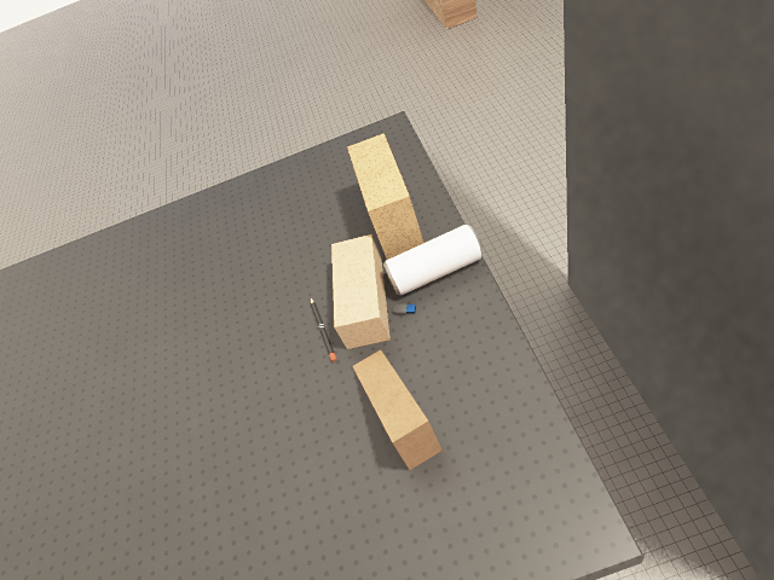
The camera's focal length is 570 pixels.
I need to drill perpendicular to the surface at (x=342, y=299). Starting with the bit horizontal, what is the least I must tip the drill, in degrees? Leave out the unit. 90
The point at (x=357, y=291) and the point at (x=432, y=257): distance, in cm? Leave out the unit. 11.2
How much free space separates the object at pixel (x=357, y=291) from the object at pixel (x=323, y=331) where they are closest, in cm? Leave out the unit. 1.8
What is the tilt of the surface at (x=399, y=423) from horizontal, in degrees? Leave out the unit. 26
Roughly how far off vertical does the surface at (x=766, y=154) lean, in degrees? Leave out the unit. 0
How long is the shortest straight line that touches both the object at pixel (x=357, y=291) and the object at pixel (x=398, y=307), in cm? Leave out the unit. 0.8
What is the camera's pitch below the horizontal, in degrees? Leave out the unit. 50
